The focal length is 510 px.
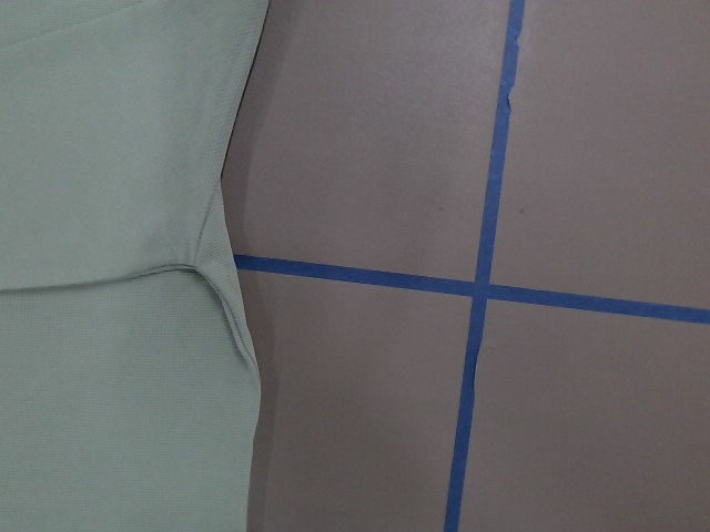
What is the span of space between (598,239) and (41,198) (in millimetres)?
381

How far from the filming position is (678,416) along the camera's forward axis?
348 millimetres

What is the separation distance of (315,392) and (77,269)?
0.182m

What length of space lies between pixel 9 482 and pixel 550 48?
1.554 ft

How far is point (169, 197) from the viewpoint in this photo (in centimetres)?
34.7

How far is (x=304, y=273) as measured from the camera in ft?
1.153

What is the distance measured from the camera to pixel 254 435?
35.0 cm

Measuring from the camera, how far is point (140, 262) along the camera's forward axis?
1.144 ft

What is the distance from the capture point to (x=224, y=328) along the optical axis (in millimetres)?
351

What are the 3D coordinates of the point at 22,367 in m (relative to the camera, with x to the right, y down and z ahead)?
(-0.226, 0.070, 0.346)

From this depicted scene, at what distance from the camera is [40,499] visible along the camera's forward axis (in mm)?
344

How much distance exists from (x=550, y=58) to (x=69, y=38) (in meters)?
0.333

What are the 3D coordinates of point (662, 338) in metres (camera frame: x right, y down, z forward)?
(0.209, 0.051, 0.348)

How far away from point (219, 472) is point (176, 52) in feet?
0.951

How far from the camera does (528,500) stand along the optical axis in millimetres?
347

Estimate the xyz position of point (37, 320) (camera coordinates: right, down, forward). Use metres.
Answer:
(-0.216, 0.038, 0.347)

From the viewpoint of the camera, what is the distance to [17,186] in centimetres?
35.0

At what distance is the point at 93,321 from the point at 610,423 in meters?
0.358
